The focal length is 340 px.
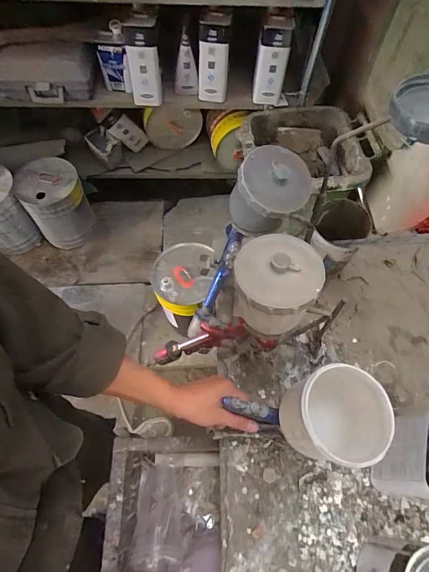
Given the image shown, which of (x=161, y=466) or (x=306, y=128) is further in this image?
(x=306, y=128)

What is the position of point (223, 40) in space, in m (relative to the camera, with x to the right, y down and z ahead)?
(0.031, -0.823, 1.143)

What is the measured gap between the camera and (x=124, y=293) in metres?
1.595

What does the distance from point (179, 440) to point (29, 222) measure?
1.289 m

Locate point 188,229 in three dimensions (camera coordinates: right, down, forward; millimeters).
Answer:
(-136, -297, 1774)

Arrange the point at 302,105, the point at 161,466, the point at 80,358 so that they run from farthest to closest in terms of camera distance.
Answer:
1. the point at 302,105
2. the point at 161,466
3. the point at 80,358

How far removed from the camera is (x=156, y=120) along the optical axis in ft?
4.996

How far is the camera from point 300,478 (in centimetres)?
53.8

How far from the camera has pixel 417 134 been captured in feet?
1.200

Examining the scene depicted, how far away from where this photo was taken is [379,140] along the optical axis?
3.746 feet

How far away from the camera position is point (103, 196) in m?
1.879

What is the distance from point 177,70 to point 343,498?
140.8cm

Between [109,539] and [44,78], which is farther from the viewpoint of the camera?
[44,78]

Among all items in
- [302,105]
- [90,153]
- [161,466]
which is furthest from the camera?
[90,153]

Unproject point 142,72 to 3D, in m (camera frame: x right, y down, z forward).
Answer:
(-0.252, -0.752, 1.199)

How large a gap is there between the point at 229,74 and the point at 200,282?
2.598 ft

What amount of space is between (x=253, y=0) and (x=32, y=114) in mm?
1009

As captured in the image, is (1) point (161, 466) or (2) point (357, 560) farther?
(1) point (161, 466)

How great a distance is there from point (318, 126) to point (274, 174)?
1.003 meters

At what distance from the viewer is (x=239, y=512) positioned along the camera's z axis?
20.57 inches

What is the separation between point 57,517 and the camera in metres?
0.440

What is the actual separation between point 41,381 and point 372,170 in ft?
3.801

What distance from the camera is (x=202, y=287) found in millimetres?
1206
